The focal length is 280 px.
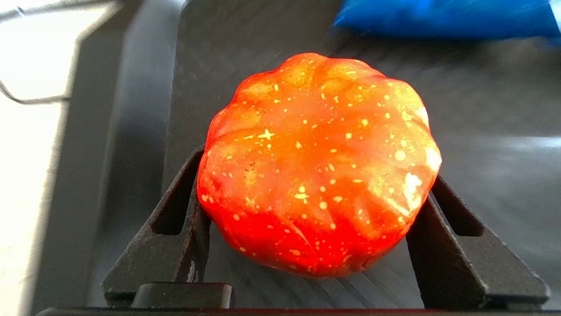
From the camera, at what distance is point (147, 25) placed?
6.11 inches

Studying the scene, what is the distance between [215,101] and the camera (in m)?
0.157

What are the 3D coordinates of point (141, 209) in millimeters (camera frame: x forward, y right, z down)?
(142, -68, 25)

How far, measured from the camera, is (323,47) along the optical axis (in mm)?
159

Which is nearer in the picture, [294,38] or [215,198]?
[215,198]

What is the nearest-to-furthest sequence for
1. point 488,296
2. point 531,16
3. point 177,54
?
point 488,296 < point 531,16 < point 177,54

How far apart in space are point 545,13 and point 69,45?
0.256 metres

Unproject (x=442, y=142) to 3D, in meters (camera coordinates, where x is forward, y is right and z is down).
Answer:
(0.141, 0.081, -0.008)

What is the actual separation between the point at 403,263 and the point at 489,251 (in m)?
0.062

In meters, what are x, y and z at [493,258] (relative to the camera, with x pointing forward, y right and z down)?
(0.071, 0.053, 0.025)

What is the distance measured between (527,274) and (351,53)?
0.412 ft

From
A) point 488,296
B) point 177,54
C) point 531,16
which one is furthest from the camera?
point 177,54

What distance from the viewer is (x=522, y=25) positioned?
0.126 metres

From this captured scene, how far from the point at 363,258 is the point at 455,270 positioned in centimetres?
2.5

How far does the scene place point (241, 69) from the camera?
160 mm

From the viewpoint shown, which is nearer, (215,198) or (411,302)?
(215,198)

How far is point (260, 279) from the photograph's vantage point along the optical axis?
136 millimetres

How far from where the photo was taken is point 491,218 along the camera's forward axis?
0.429 feet

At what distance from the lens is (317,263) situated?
7.4cm

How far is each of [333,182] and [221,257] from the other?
9.4cm

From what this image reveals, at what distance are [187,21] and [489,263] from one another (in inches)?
7.26

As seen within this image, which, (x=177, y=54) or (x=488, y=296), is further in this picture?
(x=177, y=54)

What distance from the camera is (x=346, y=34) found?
0.524 ft
